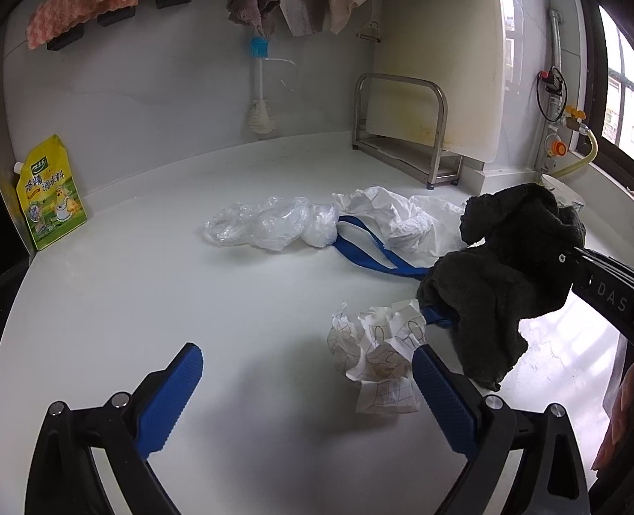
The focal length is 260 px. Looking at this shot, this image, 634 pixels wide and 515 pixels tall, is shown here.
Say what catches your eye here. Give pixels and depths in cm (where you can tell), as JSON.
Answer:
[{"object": "crumpled printed paper ball", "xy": [375, 349], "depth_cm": 12.4}, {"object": "clear plastic bag", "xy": [274, 225]}, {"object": "blue strap", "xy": [367, 251], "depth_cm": 25.2}, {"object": "crumpled white bag", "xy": [398, 212], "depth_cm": 22.6}, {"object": "yellow seasoning pouch", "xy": [49, 195]}]

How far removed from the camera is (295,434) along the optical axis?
0.409 ft

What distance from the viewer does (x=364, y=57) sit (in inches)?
15.76

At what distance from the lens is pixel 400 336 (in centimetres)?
12.6

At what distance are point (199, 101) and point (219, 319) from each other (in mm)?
364

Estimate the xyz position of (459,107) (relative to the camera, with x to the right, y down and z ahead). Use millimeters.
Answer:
(199, -211, 283)

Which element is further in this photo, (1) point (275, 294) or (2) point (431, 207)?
(2) point (431, 207)

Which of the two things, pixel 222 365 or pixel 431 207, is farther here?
pixel 431 207

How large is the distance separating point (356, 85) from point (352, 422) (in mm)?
528

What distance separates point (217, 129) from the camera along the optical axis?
0.389 meters

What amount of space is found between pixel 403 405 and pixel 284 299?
12.2cm

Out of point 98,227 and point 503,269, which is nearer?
point 503,269

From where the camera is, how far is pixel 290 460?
0.366 ft

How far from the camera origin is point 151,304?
19.4 cm

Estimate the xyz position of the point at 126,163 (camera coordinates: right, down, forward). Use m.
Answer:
(-0.318, -0.166, 0.337)

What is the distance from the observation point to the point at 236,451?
0.371ft

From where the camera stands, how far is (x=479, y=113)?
0.262 meters

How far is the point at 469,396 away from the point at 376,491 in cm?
8.7
